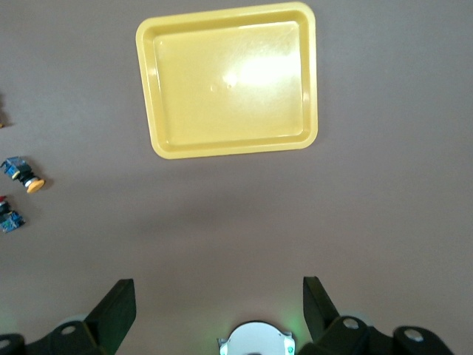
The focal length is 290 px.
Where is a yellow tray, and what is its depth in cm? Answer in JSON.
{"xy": [229, 75], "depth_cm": 56.2}
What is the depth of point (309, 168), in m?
0.597
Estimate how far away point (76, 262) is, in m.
0.685
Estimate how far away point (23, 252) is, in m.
0.685
